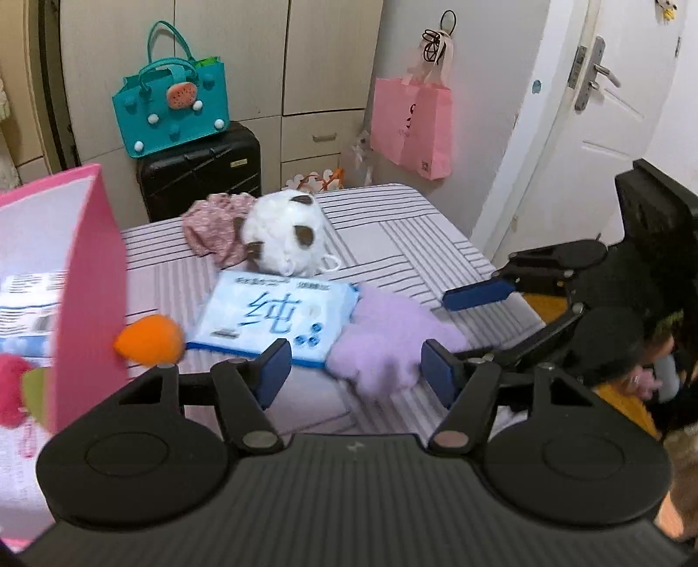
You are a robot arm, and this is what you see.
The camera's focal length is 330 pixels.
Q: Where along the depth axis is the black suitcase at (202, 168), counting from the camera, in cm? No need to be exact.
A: 77 cm
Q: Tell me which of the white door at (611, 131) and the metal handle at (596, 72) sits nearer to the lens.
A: the metal handle
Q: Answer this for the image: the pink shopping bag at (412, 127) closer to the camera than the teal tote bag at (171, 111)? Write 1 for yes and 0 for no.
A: 0
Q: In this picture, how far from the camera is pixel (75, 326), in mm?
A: 129 mm
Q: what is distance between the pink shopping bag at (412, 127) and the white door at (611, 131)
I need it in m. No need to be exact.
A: 0.68 m
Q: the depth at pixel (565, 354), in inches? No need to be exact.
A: 5 in
